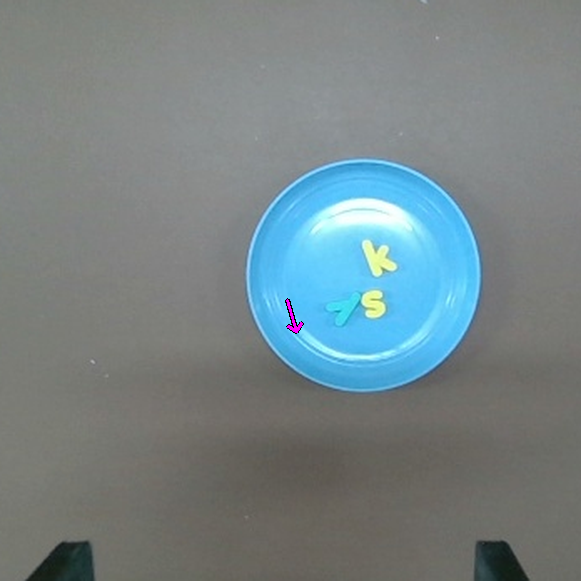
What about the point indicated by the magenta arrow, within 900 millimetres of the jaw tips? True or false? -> true
